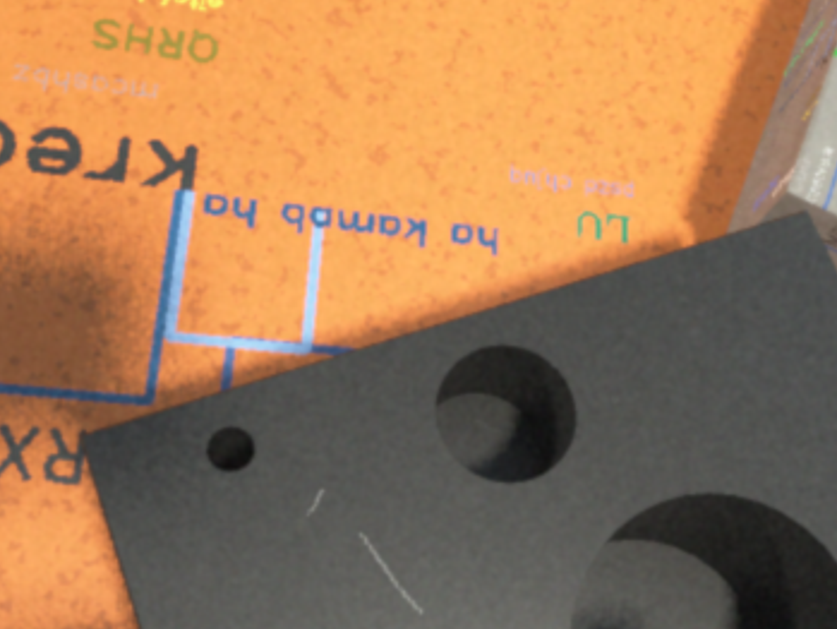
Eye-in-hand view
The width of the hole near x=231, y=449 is 0.007 meters.
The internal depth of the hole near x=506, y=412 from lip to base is 0.026 meters.
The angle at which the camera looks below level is 67°.
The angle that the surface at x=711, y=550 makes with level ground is 89°.
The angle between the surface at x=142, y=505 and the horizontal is 0°.
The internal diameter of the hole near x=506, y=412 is 0.023 meters.
